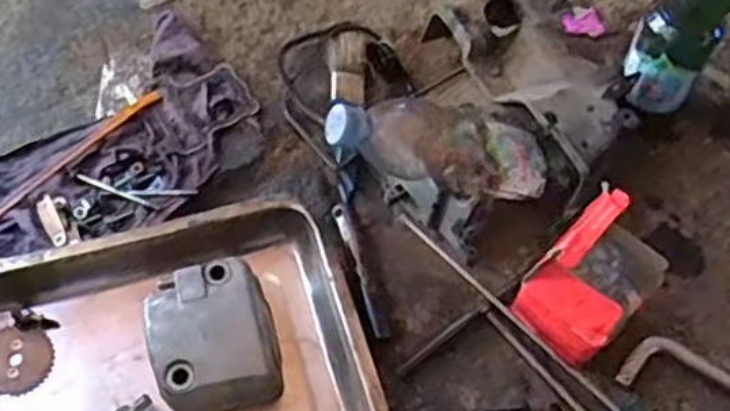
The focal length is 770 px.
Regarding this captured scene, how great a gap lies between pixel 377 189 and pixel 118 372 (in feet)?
0.945

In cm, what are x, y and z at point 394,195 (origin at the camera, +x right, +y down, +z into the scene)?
(2.5, -0.8, 71.0)

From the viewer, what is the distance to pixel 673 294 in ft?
2.270

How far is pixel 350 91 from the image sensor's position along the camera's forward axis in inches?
30.70

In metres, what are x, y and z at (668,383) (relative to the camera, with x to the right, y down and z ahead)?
(0.253, 0.151, 0.661)

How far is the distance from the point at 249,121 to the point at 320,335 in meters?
0.231

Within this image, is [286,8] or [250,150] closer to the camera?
[250,150]

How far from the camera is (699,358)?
2.132 feet

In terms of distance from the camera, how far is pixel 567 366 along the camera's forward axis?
2.088ft

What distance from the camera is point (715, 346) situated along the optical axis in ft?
2.224

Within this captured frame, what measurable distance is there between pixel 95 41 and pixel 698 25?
57.8 cm

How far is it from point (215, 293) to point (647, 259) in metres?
0.337

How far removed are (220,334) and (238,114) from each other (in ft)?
0.806

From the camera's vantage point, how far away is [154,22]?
2.707ft

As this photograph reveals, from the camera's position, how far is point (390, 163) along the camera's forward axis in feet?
2.119

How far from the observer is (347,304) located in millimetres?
627

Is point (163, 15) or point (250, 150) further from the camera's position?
point (163, 15)

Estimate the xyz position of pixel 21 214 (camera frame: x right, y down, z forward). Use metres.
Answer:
(-0.327, 0.008, 0.706)

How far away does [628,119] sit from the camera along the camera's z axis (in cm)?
71.3

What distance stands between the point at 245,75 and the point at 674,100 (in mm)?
404
